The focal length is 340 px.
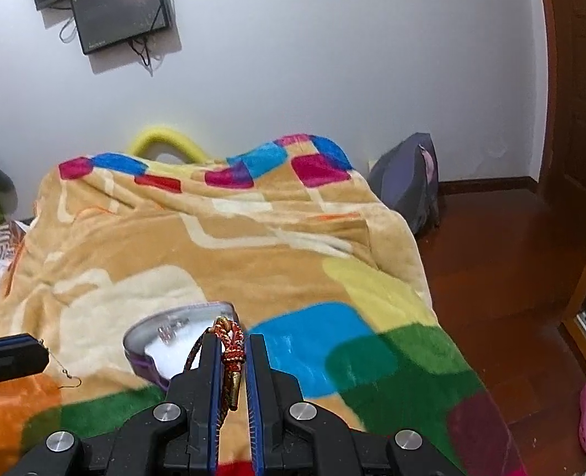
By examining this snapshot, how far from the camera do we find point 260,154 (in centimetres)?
79.8

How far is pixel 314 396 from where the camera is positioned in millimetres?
225

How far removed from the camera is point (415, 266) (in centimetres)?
50.9

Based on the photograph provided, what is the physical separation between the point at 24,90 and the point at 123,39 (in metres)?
0.596

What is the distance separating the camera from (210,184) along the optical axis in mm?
789

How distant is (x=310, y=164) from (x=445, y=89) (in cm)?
113.6

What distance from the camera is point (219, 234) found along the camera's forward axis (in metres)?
0.425

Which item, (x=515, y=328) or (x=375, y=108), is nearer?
(x=515, y=328)

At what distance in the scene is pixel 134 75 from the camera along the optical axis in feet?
4.069

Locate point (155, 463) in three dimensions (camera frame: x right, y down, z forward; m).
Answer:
(-0.027, 0.048, 0.056)

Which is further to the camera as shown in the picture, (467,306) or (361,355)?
(467,306)

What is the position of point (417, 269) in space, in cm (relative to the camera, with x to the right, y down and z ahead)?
(19.6, 4.6, 50.6)

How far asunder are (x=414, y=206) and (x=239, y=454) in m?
1.305

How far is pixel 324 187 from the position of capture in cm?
69.4

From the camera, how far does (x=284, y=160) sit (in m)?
0.758

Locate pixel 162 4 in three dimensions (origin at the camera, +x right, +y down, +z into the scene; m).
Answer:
(-0.455, -0.939, 1.045)

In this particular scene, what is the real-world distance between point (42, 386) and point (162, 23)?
1343 millimetres

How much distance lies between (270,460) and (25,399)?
28.6 cm

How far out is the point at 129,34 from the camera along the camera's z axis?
3.547ft

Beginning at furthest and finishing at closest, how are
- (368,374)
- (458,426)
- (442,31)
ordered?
1. (442,31)
2. (368,374)
3. (458,426)

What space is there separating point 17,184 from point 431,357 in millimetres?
1973

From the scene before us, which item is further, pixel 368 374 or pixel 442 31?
pixel 442 31

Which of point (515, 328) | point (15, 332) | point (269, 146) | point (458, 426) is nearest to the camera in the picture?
point (458, 426)
